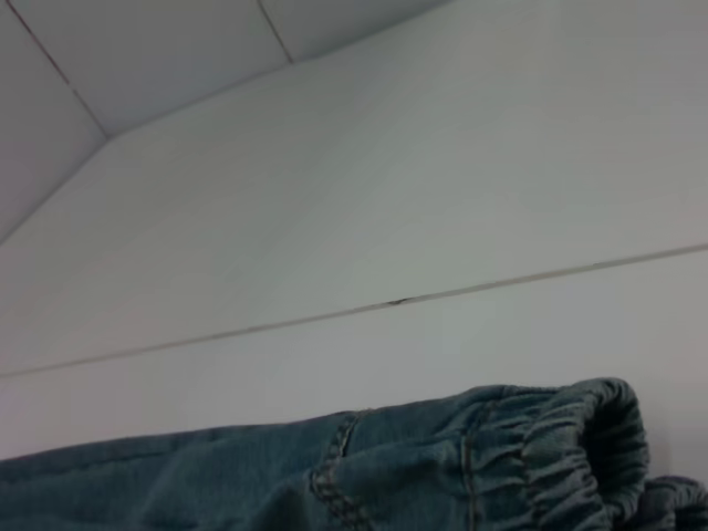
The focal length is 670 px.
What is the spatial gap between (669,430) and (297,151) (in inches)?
20.21

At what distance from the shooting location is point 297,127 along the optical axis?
0.76m

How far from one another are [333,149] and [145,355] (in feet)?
0.89

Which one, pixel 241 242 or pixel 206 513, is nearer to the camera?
pixel 206 513

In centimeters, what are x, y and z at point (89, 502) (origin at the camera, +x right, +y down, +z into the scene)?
(-15.6, 13.5, 38.8)

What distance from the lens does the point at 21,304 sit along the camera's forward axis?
734 mm

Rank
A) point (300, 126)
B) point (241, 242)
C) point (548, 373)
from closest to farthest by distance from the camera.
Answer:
point (548, 373), point (241, 242), point (300, 126)

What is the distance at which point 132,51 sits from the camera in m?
1.00

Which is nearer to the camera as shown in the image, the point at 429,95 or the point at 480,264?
the point at 480,264

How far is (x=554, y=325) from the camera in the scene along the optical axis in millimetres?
335

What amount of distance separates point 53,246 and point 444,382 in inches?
26.52

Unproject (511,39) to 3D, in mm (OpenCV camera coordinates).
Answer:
(147, -222, 659)

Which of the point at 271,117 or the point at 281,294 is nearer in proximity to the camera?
the point at 281,294

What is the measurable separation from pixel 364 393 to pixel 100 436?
0.20 metres

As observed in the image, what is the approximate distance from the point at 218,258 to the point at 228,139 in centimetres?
30.7

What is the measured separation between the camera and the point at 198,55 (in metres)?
0.98

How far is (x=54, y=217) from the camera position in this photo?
956 millimetres

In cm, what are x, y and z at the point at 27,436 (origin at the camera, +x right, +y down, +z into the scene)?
(-24.7, 12.6, 50.1)

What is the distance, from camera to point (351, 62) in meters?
0.85

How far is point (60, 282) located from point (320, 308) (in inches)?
16.20

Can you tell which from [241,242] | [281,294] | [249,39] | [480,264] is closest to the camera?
[480,264]

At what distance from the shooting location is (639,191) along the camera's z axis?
0.39 metres

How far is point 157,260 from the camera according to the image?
654 mm
